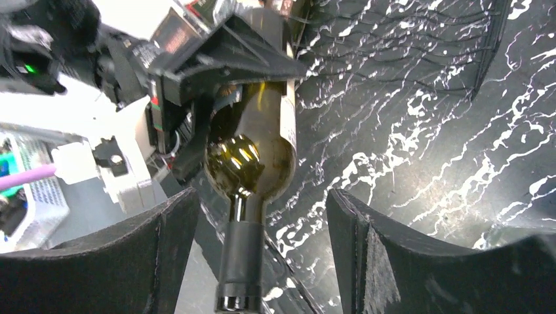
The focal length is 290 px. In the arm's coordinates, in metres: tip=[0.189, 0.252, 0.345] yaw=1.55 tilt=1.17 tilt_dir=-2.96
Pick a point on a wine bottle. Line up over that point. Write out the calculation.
Wine bottle: pixel (250, 153)
Going straight down, the gripper lands at: (360, 218)
Gap right in the picture ~ -0.028 m
Gap up in the picture ~ 0.034 m
Picture right, in the arm's axes = (cos(yaw), sin(yaw)) = (cos(1.55), sin(1.55)) = (0.021, 1.000)
Picture up, in the arm's axes = (-sin(yaw), cos(yaw)) = (-1.000, 0.021)
Move = gap right * picture right + gap up * picture up = -0.028 * (0.021, 1.000) + 0.034 * (-1.000, 0.021) = (-0.035, -0.027) m
Target = tip + move = (0.189, 0.252) + (-0.035, -0.027) = (0.154, 0.225) m
Length of the move = sqrt((-0.035)**2 + (-0.027)**2) = 0.044 m
Lined up already (within 0.02 m)? 0.044 >= 0.02, so no
